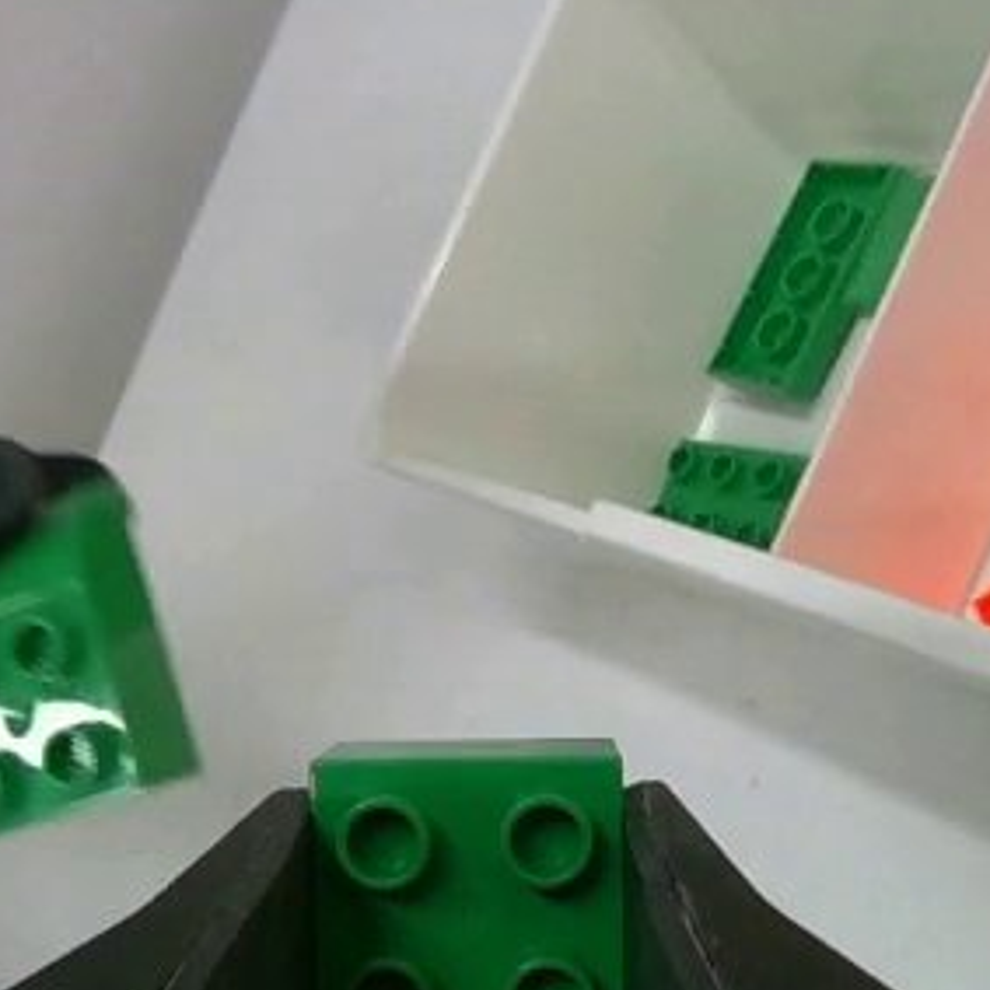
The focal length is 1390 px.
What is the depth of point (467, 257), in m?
0.336
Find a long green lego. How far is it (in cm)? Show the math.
Position in the image: (834, 257)
Endpoints: (766, 389), (878, 164)
Size in the image = √((878 − 766)² + (389 − 164)²) = 251 px
Actual size ≈ 6.4 cm
Distance from the camera = focal length × actual size ÷ size in the image = 1390 × 6.4 ÷ 251 = 35.4 cm
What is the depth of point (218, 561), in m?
0.576
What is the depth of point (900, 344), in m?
0.261
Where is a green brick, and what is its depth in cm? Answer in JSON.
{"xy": [467, 855], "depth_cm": 13.6}
